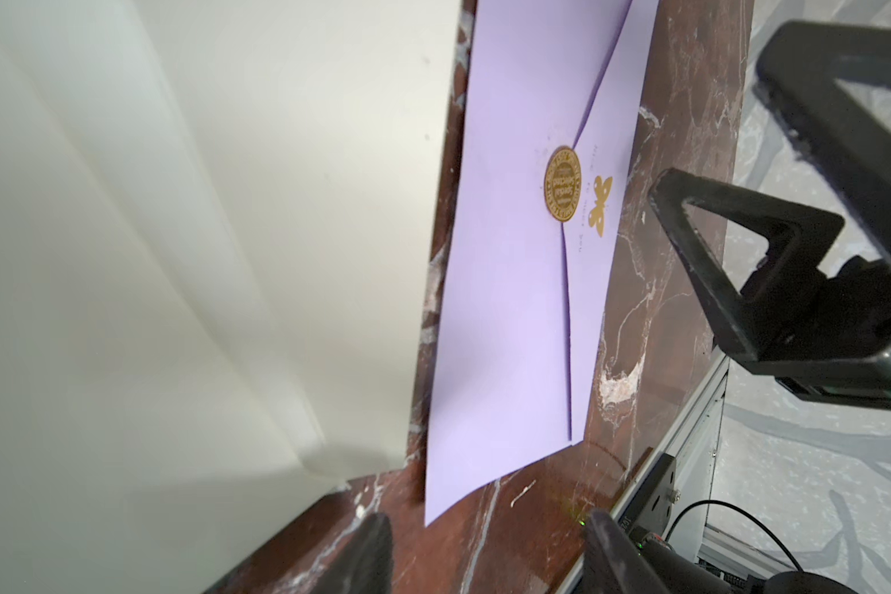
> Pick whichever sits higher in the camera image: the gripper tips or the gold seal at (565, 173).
In the camera image, the gold seal at (565, 173) appears higher than the gripper tips.
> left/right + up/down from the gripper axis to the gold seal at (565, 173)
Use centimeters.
Aligning the claw with the gold seal at (565, 173) in the gripper frame takes 3.0 cm to the right and 6.6 cm up.
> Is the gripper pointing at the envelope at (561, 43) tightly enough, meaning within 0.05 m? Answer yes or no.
no
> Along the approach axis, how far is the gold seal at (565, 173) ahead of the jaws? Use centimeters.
Roughly 9.6 cm ahead of the tips.
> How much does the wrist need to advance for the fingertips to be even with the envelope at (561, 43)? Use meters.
0.098 m ahead.
